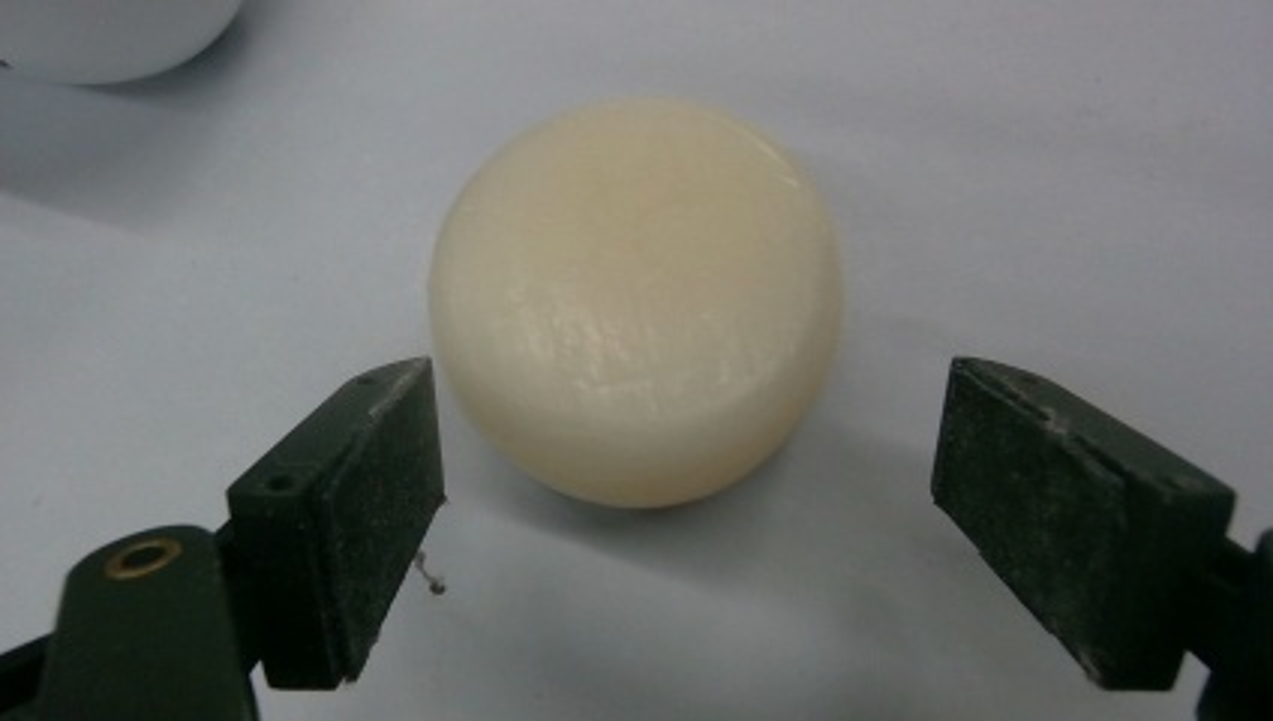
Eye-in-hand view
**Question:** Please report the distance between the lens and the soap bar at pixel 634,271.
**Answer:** Looking through the camera, the soap bar at pixel 634,271 is about 9.1 cm away.

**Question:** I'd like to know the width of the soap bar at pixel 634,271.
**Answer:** A grasp on the soap bar at pixel 634,271 requires a jaw opening of about 6.0 cm.

